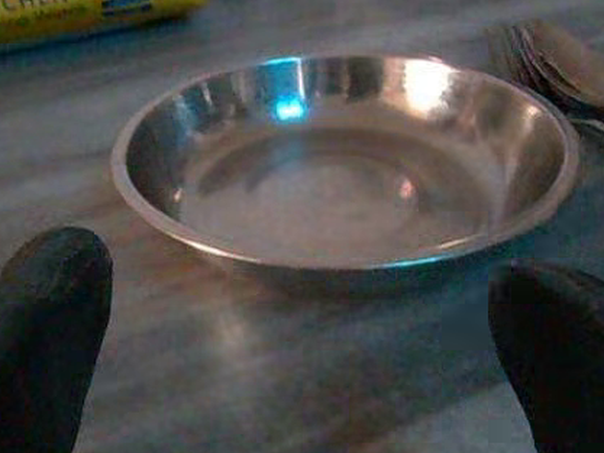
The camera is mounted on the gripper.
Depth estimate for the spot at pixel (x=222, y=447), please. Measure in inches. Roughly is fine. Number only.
6
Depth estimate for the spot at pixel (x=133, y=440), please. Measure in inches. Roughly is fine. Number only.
6
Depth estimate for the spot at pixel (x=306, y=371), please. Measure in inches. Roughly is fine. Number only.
6
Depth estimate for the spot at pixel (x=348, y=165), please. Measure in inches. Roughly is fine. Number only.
9
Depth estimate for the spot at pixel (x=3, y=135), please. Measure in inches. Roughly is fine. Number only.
11
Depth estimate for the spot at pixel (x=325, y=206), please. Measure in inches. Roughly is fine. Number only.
9
